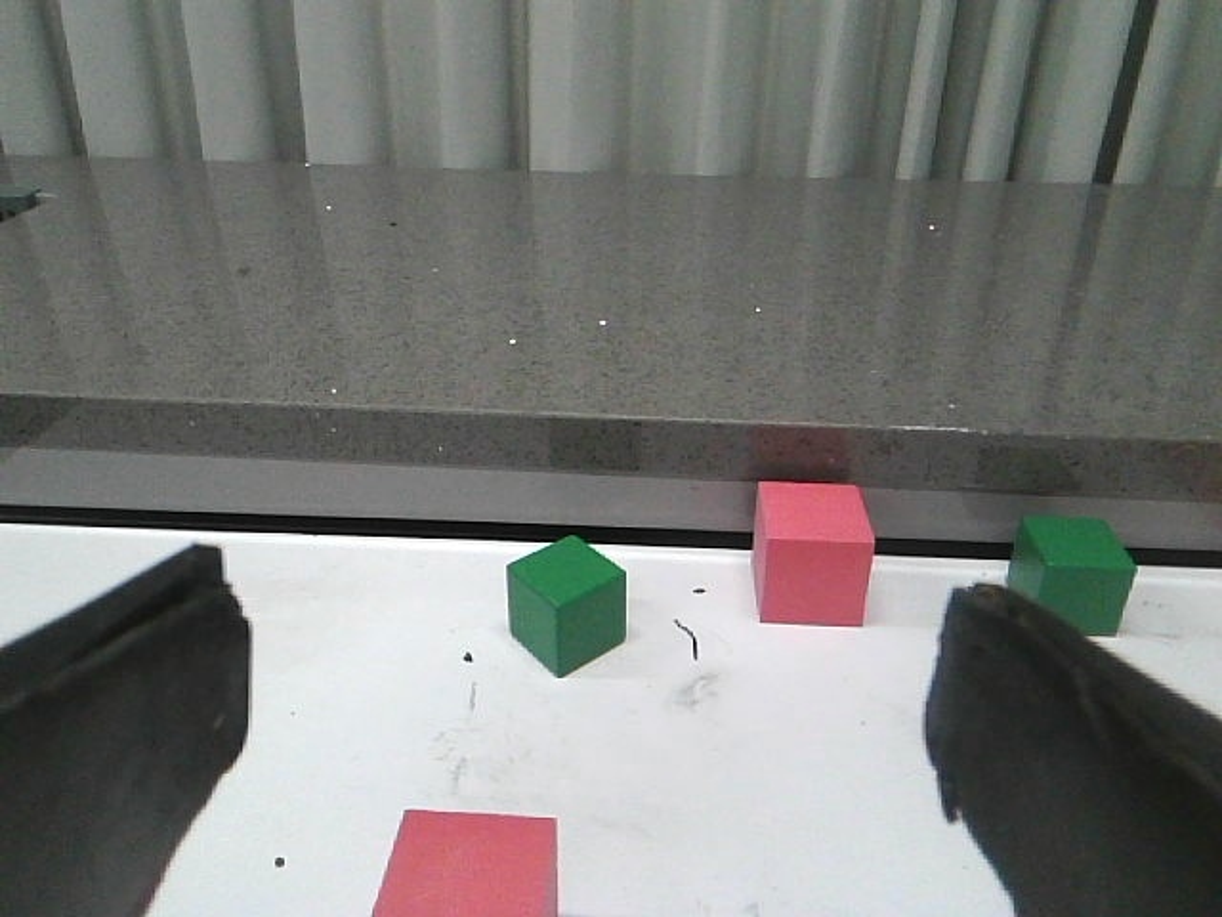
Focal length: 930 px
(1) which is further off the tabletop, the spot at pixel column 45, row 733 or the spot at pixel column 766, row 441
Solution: The spot at pixel column 45, row 733
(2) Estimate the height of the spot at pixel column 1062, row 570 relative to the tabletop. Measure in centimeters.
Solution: 4 cm
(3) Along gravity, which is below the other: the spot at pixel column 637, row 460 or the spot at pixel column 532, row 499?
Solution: The spot at pixel column 532, row 499
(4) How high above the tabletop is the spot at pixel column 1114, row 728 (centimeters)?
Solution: 31 cm
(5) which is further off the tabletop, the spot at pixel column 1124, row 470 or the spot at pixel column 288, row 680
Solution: The spot at pixel column 1124, row 470
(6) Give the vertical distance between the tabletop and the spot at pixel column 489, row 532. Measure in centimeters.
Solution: 0 cm
